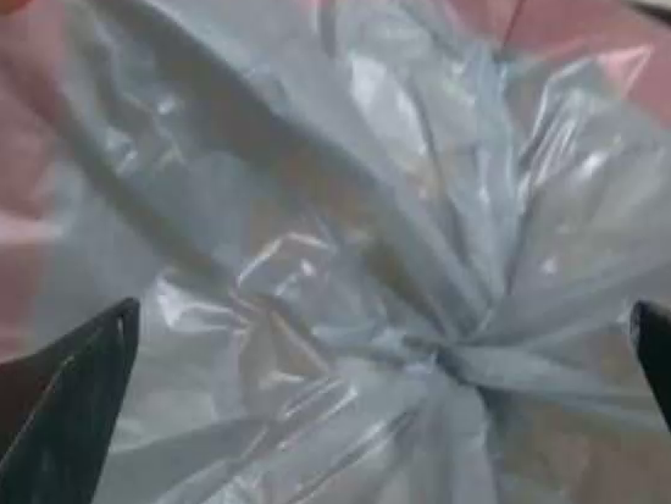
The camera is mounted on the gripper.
Query: Camera-to-point x=99, y=364 range (inches)? Number only.
Result: 4.2
Query: What's the camera's distance to point x=54, y=425 (inches)? Number only.
Result: 3.6
Query: What is the depth value of point x=7, y=409 (inches)? Number only.
Result: 3.4
Query: Please give distance of point x=23, y=436 from point x=99, y=364. Measure in inches. Number only.
Result: 1.0
Query: Depth to point x=23, y=436, please. Measure in inches. Number only.
Result: 3.2
